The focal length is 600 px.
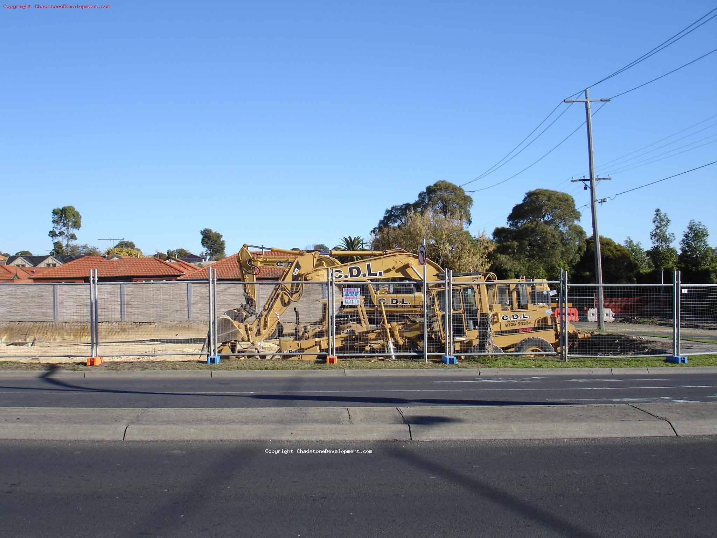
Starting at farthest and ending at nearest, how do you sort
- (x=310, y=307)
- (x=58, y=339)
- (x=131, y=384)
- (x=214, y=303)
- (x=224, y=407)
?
(x=310, y=307) > (x=58, y=339) > (x=214, y=303) > (x=131, y=384) > (x=224, y=407)

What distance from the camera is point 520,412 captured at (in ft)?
27.3

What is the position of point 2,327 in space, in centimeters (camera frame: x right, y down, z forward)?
(-1593, 261, 2697)

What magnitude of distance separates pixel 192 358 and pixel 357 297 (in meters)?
5.48

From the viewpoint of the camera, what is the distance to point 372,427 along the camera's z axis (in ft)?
24.8

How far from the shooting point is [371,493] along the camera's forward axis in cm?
572

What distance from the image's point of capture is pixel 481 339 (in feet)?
55.3

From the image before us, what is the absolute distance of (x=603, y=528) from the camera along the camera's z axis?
4953mm

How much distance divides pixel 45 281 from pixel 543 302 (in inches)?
1633

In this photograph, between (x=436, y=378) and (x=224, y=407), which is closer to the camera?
(x=224, y=407)

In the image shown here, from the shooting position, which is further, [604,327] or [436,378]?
[604,327]

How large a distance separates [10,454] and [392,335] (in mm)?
11584

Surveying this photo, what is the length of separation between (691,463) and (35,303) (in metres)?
31.2

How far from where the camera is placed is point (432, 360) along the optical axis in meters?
16.7

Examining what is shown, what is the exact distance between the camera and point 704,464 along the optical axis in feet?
21.6

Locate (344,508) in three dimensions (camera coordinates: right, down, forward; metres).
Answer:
(-0.12, 2.13, 5.36)

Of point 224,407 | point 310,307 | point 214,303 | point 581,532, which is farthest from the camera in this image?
point 310,307

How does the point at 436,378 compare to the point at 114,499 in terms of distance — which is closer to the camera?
the point at 114,499

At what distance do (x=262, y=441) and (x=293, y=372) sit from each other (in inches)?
294

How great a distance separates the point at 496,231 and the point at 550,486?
52895 millimetres

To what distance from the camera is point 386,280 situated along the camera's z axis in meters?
19.2

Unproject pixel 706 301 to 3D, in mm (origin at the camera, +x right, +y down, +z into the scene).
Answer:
(10095, 949, 17453)

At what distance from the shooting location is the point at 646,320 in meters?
21.3
